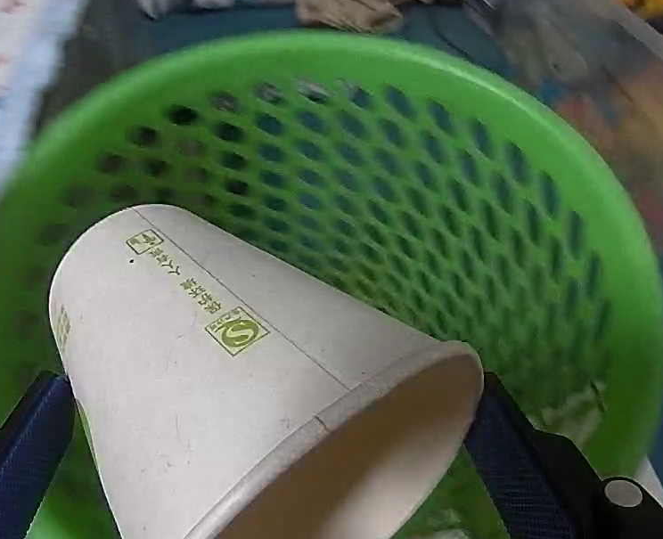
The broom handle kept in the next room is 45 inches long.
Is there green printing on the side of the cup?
Yes, there is.
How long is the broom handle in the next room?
The broom handle is 45 inches long.
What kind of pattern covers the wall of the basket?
Rows of small holes.
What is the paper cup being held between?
The two gripper fingers.
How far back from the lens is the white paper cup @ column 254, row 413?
around 7.4cm
